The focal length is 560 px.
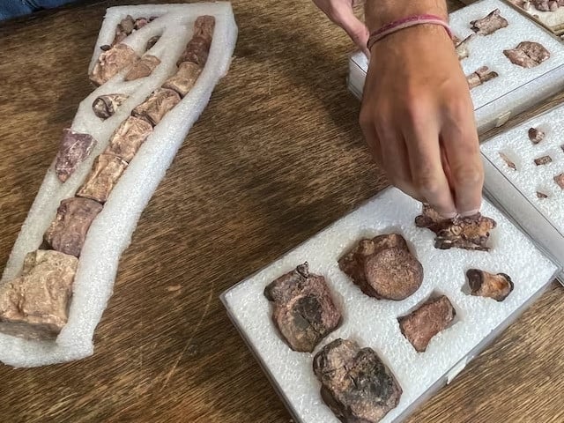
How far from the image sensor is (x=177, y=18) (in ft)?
3.35

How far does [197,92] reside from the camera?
0.91 metres

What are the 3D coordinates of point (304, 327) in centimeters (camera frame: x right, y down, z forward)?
(3, 14, 68)

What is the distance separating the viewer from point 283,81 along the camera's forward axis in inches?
38.4

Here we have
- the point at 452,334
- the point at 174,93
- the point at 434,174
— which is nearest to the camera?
the point at 434,174

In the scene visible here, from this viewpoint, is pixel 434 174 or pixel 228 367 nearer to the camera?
pixel 434 174

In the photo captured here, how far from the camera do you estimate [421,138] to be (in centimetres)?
55

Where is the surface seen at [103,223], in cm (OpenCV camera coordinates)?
(-25, 2, 79)

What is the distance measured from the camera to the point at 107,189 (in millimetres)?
821

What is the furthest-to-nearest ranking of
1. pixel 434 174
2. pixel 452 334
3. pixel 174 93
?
pixel 174 93
pixel 452 334
pixel 434 174

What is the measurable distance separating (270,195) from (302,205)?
0.17 ft

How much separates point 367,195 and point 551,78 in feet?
1.28

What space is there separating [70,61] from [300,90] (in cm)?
41

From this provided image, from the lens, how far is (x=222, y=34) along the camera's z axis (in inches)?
38.3

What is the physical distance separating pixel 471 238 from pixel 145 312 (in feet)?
1.44

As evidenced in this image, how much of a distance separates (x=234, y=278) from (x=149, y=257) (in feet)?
0.42

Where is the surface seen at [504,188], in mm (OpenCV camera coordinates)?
(322, -34, 809)

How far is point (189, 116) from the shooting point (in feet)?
2.95

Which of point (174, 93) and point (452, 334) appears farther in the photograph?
point (174, 93)

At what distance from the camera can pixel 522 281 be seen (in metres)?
0.71

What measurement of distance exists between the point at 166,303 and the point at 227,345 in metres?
0.10

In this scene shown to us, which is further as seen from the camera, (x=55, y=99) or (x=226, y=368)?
(x=55, y=99)

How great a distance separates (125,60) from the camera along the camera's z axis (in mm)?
966
